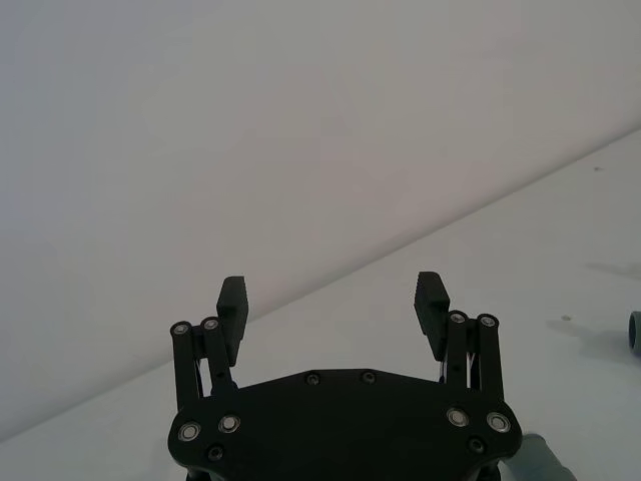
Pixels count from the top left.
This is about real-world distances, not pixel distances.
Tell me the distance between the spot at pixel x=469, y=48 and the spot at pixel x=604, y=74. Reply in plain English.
The distance from the spot at pixel x=469, y=48 to the spot at pixel x=604, y=74 is 0.220 meters.
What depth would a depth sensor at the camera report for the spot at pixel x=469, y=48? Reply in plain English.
The picture puts the spot at pixel x=469, y=48 at a depth of 0.376 meters.
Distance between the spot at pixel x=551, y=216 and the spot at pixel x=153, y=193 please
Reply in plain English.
Measured in 3D, the distance from the spot at pixel x=551, y=216 to the spot at pixel x=153, y=193 is 0.371 meters.
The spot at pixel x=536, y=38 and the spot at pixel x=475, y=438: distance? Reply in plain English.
The spot at pixel x=536, y=38 and the spot at pixel x=475, y=438 sit about 0.444 meters from each other.
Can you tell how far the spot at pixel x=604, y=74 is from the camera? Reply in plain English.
In this image, the depth of the spot at pixel x=604, y=74 is roughly 0.469 meters.
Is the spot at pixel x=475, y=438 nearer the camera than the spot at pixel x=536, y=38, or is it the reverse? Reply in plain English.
Checking the spot at pixel x=475, y=438 against the spot at pixel x=536, y=38, the one with less depth is the spot at pixel x=475, y=438.
